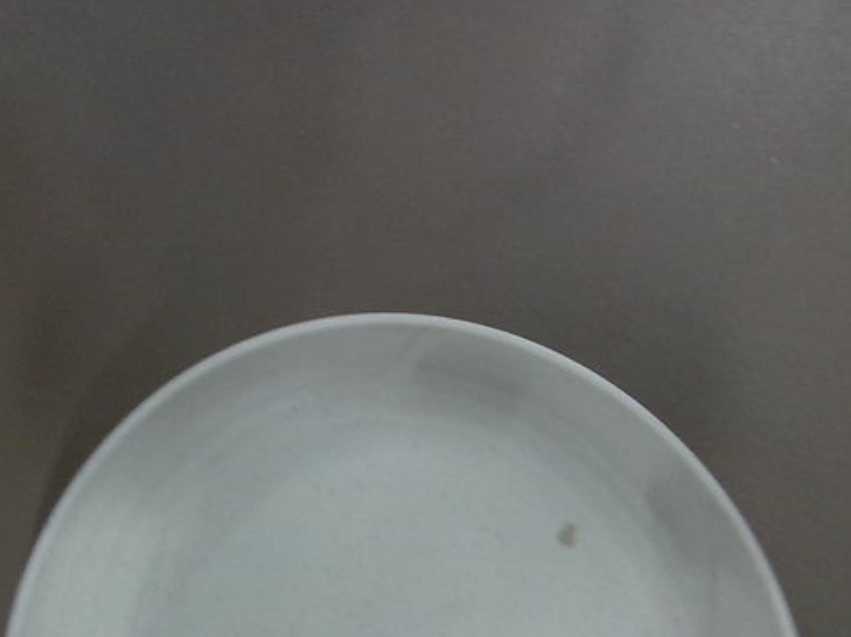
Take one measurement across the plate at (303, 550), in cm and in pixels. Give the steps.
Real size ~ 17.5 cm
Opposite edges: (51, 518), (741, 518)
Size in the image = 741 - 51 = 690 px
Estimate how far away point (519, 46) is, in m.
0.25
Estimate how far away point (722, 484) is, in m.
0.23
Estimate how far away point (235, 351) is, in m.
0.22
